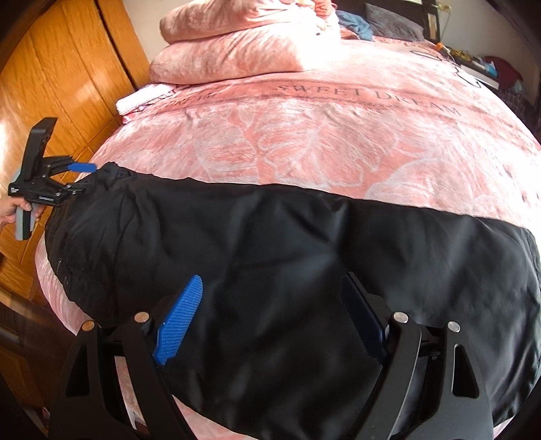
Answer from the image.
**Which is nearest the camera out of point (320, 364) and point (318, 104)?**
Point (320, 364)

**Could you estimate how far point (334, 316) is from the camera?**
0.125 m

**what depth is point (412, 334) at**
0.057 m

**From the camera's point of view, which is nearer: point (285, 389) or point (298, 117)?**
Point (285, 389)

